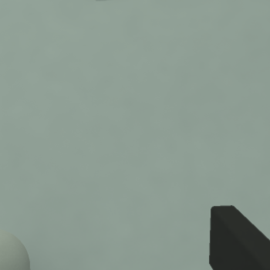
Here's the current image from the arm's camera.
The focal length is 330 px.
- direct distance pixel (x=91, y=78)–pixel (x=206, y=54) (centimeters): 8.3
- direct distance pixel (x=179, y=77)–pixel (x=254, y=127) (centimeters): 5.9
- direct distance pixel (x=75, y=189)–pixel (x=108, y=156) (centimeters): 2.7
- farthest of pixel (x=179, y=77) and pixel (x=75, y=189): pixel (x=179, y=77)
- pixel (x=91, y=78) observed depth (centimeters): 22.9
- viewer distance to pixel (x=206, y=54) (centimeters): 24.2
- camera depth of pixel (x=48, y=192) (centimeters): 16.7
